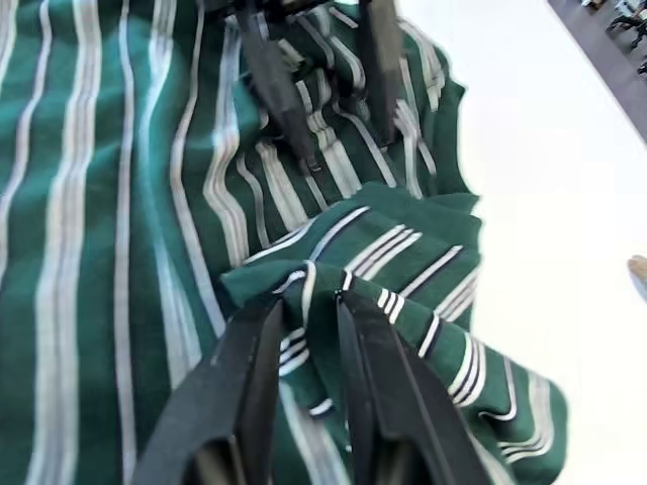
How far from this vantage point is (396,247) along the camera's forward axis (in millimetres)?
138

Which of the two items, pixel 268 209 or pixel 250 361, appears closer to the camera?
pixel 250 361

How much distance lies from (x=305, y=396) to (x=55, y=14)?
209 millimetres

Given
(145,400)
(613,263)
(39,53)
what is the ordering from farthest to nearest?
(613,263), (39,53), (145,400)

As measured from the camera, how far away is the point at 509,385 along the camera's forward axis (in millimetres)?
118

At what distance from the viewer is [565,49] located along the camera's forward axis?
35.7cm

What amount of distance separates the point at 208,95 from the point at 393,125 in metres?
0.093

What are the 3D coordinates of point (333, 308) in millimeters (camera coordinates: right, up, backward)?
(4, -16, -102)

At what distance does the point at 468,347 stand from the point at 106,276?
0.439ft

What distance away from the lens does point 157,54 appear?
0.152 metres

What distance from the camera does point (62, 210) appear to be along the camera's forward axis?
11.7 centimetres

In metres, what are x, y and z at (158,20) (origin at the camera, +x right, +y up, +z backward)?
(-0.083, 0.123, -0.155)

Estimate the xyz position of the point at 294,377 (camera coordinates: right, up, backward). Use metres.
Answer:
(-0.009, -0.038, -0.102)

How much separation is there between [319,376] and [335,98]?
148 millimetres

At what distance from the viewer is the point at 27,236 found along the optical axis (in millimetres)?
111

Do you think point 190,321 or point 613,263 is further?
point 613,263

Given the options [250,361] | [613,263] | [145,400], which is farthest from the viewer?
[613,263]

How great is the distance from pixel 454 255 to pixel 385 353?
9.3cm

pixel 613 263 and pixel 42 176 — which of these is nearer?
pixel 42 176

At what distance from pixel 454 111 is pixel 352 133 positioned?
0.277 feet

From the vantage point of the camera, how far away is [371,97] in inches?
6.12

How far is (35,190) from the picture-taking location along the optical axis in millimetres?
116

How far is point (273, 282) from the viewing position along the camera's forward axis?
11.3 centimetres
